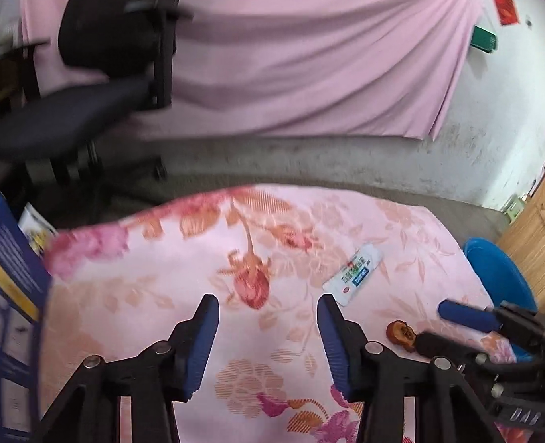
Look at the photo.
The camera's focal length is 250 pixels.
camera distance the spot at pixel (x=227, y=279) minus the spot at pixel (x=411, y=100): -73.9 centimetres
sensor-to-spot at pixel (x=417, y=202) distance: 134.3 centimetres
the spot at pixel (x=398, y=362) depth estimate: 6.4 centimetres
